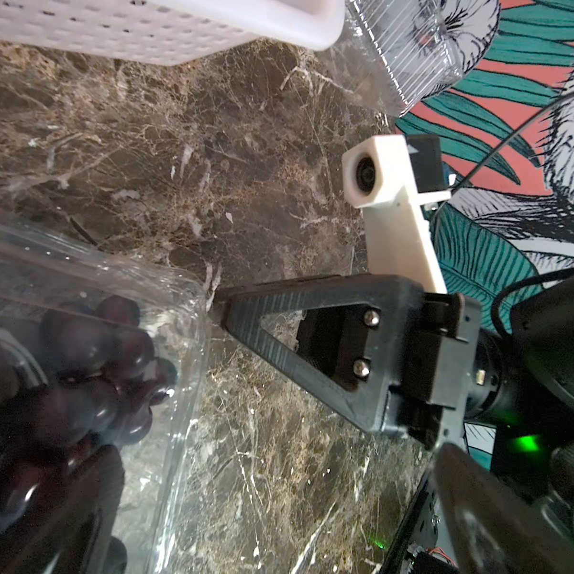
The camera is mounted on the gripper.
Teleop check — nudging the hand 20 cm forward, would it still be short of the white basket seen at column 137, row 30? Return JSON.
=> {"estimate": false}
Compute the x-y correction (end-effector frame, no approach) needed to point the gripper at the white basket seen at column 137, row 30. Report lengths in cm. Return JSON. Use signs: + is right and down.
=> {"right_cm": -6.0, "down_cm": -11.5}
